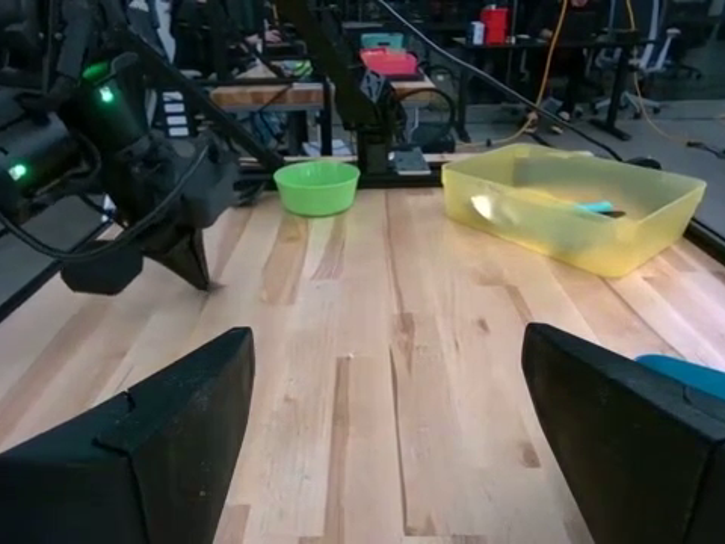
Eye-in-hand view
checking depth order, pixel column 672, row 457 or pixel column 443, row 475 nearer the camera?
A: pixel column 443, row 475 B: pixel column 672, row 457
B
How far away from the viewer does pixel column 623, row 514 sit?
A: 0.042 metres B: 0.082 metres
B
Tell me which of pixel column 323, row 381 and pixel column 319, row 271 sits nearer to the lens.
A: pixel column 323, row 381 B: pixel column 319, row 271
A
What's nearer the camera in this picture, pixel column 561, row 55 or pixel column 165, row 192?
A: pixel column 165, row 192 B: pixel column 561, row 55
A
If you stretched a string from pixel column 623, row 514 straight to pixel column 323, row 381, how long would it be?
A: 0.470 metres B: 0.308 metres
B
Compute the norm of the vector from pixel column 165, row 192 to pixel column 443, row 475.
A: 0.293 metres B: 0.173 metres
A
